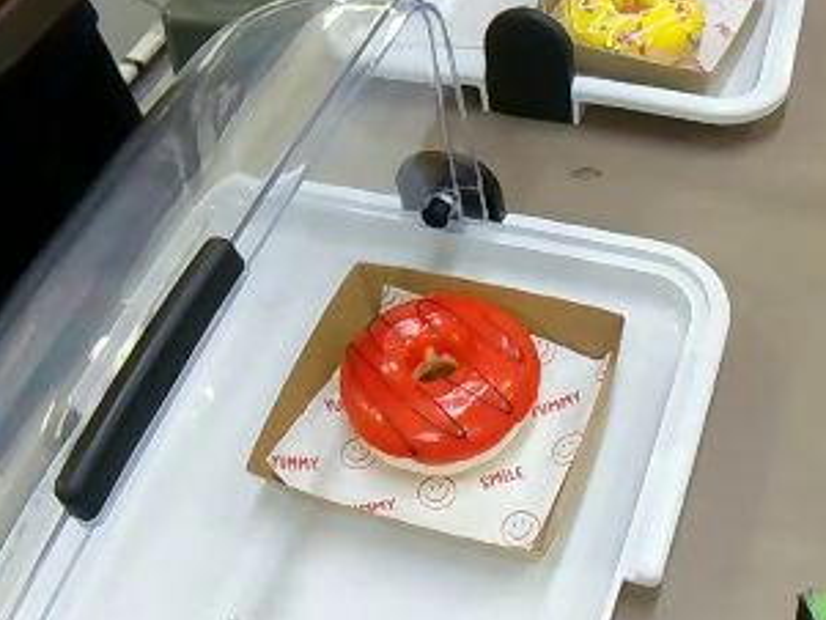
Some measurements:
To set a cup at the far right of the pair in the image, next to which object should it go, the yellow sprinkled donut at <629, 9> or the red-glazed donut at <440, 374>? The yellow sprinkled donut.
Which direction, left or right in the image, do you nudge the yellow sprinkled donut at <629, 9> to move it farther from the red-glazed donut at <440, 374>? Right.
